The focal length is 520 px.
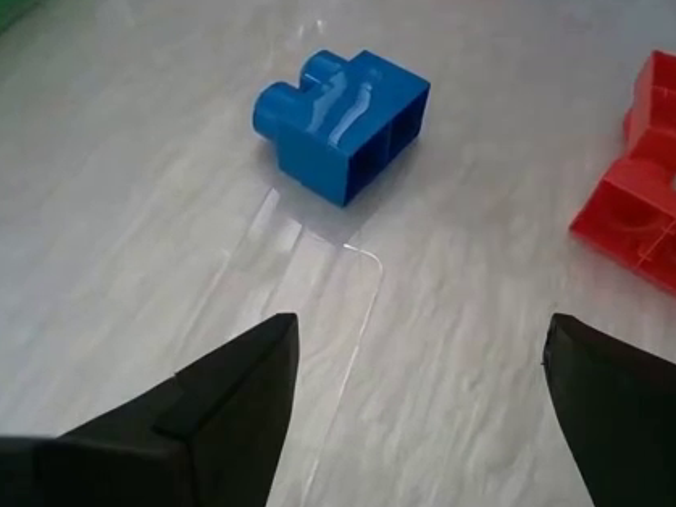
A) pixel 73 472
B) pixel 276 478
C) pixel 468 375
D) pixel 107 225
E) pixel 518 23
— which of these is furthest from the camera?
pixel 518 23

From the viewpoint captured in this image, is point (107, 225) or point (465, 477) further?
point (107, 225)

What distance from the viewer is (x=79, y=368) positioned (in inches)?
6.99

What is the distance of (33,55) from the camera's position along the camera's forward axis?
0.881ft

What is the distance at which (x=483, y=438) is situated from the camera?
0.172 meters

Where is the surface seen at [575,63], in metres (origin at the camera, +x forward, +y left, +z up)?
(0.296, -0.138, 0.110)

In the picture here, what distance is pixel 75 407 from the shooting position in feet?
0.557

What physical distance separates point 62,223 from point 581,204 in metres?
0.223

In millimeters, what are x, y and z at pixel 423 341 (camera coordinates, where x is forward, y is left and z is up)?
(191, -32, -32)

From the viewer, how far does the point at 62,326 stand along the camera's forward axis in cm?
18.6

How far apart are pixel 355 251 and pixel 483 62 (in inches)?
6.02

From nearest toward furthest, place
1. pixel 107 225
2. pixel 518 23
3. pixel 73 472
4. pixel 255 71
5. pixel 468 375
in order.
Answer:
pixel 73 472
pixel 468 375
pixel 107 225
pixel 255 71
pixel 518 23

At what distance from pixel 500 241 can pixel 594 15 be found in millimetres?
208

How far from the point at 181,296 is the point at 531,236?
0.145 m

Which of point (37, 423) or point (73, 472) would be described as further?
point (37, 423)

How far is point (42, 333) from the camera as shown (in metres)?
0.184

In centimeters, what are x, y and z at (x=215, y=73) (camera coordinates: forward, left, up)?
(27.0, 6.3, 9.3)

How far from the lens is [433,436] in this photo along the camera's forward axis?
17.1 cm

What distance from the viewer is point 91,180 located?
8.86 inches

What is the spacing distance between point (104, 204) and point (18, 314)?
54 mm

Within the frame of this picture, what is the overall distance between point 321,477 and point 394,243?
9.5cm

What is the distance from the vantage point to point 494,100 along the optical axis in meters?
0.272
